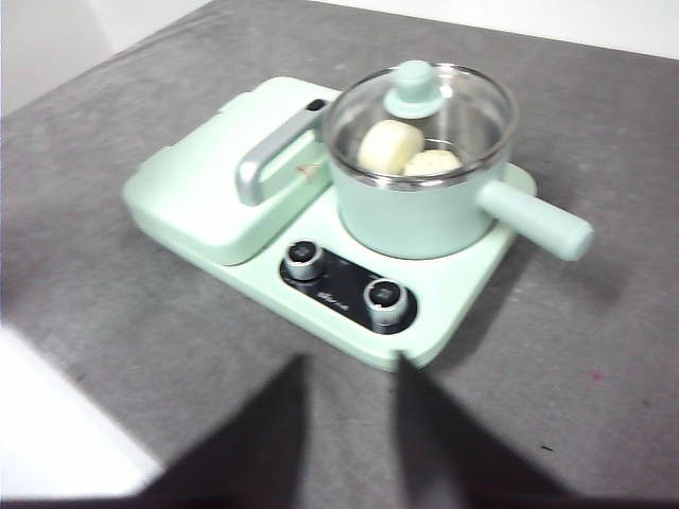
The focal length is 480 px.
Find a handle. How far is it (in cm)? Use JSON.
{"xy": [557, 230], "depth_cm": 33.3}
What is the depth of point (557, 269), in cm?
45.8
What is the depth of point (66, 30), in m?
1.36
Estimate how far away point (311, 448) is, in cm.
37.4
